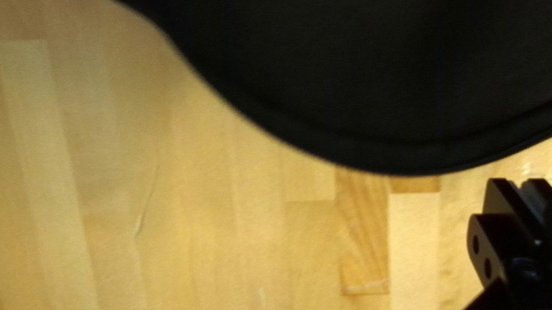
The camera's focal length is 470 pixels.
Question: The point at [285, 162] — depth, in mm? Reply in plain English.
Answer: Along the camera's viewing axis, the point at [285, 162] is 256 mm out.

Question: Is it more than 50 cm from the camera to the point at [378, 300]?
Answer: No

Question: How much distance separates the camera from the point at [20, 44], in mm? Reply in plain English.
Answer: The point at [20, 44] is at a depth of 261 mm.

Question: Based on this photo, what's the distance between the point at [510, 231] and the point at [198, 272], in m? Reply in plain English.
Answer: The actual distance between the point at [510, 231] and the point at [198, 272] is close to 0.195 m.

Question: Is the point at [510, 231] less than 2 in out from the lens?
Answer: No

